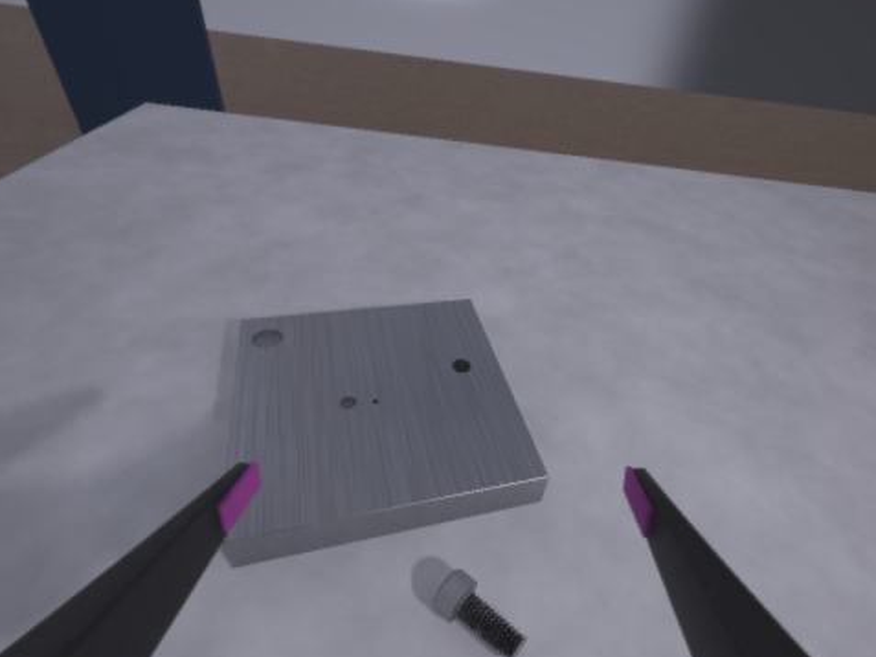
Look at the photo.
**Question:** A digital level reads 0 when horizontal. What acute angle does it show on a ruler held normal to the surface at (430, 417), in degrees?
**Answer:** 90

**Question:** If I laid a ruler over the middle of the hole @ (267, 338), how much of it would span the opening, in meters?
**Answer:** 0.023

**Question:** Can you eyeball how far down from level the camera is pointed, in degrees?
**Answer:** 40

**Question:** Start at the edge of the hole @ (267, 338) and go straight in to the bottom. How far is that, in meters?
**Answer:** 0.005

